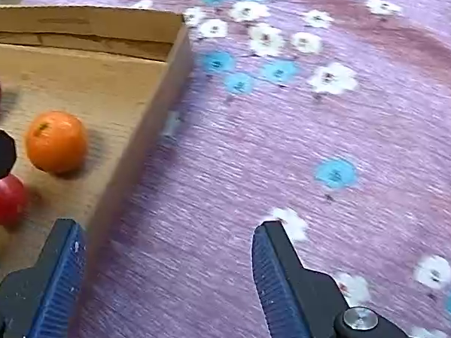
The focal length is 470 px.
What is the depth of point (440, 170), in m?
0.20
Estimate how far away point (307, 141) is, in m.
0.23
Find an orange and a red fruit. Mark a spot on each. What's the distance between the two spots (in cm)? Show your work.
Orange: at (54, 142), depth ≈ 24.6 cm
Red fruit: at (0, 200), depth ≈ 23.1 cm
Difference across the image ≈ 4.0 cm
Depth difference = 24.6 − 23.1 = 1.5 cm
Straight-line distance = √(difference across the image² + depth difference²) = √(4.0² + 1.5²) = 4.3 cm
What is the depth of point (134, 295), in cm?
20.6
